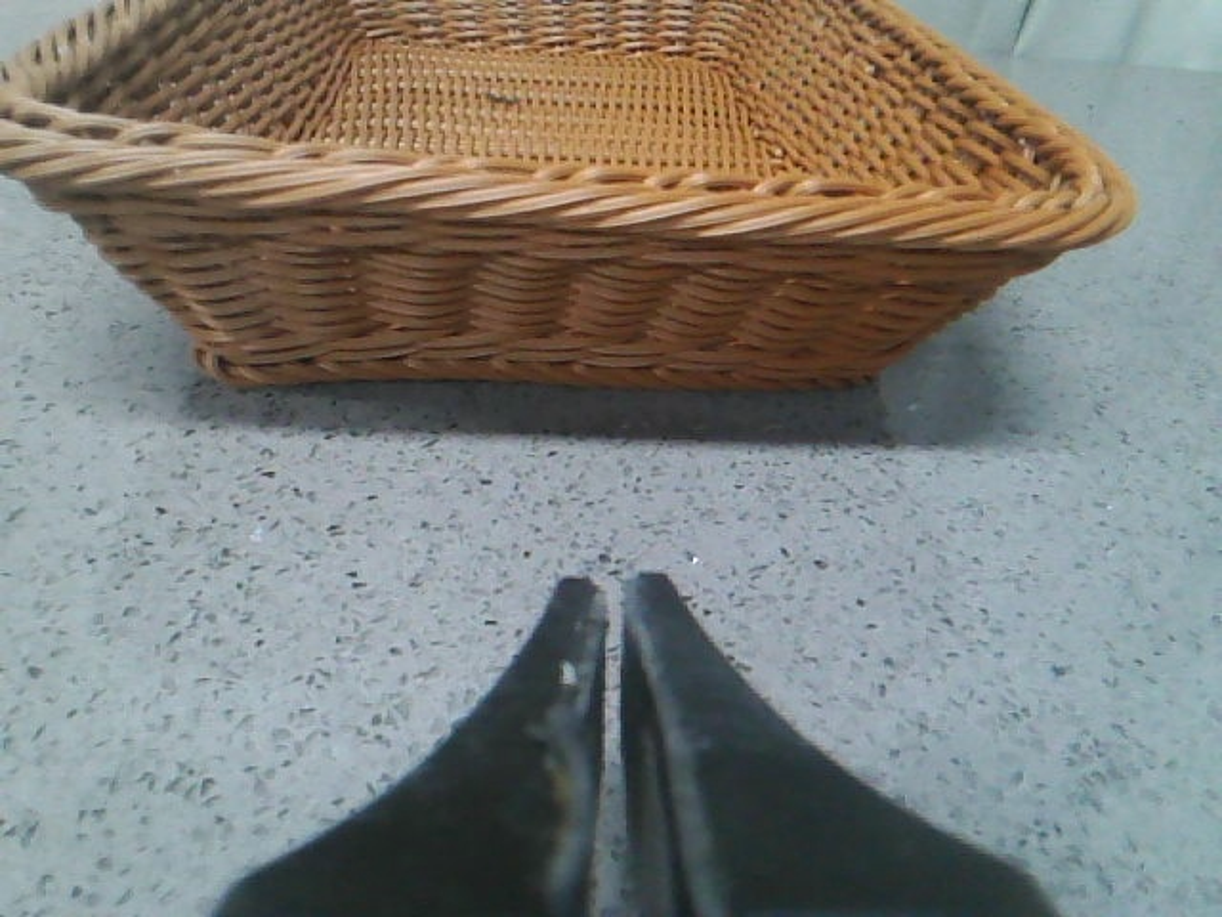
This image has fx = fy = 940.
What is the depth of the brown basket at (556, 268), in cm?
18.4
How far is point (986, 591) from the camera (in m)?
0.19
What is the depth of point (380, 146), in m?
0.33
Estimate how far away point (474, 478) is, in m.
0.21
